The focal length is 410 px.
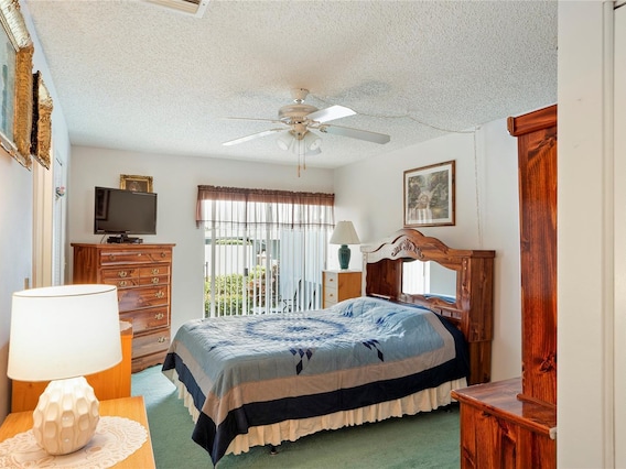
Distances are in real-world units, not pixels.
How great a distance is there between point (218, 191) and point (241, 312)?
1.63 m

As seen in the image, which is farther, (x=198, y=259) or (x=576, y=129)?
(x=198, y=259)

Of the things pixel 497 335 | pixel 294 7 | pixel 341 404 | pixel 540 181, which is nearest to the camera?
pixel 540 181

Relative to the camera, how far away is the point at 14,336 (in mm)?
1216

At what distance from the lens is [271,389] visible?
259 cm

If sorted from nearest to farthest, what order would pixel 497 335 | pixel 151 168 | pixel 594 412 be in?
pixel 594 412 < pixel 497 335 < pixel 151 168

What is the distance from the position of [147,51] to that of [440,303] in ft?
10.3

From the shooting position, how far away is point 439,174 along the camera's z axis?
13.8 ft

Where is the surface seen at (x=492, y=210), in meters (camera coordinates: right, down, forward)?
(1.58, -0.21, 3.64)

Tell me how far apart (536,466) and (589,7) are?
1.43m

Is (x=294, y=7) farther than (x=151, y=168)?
No

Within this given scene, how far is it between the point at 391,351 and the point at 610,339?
2.09 m

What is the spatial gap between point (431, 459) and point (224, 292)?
3535 mm

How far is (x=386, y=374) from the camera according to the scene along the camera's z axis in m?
2.99

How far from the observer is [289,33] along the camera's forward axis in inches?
82.6

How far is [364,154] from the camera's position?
509cm

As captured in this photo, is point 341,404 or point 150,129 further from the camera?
point 150,129

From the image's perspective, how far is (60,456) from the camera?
1291 mm

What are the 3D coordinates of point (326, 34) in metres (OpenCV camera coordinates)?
(0.07, -1.02, 2.10)

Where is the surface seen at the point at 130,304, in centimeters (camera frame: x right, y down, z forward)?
(-192, 74, 437)

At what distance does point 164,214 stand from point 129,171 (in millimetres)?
647

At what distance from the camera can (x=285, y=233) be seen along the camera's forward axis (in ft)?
19.1

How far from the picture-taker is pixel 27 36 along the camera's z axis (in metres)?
1.53
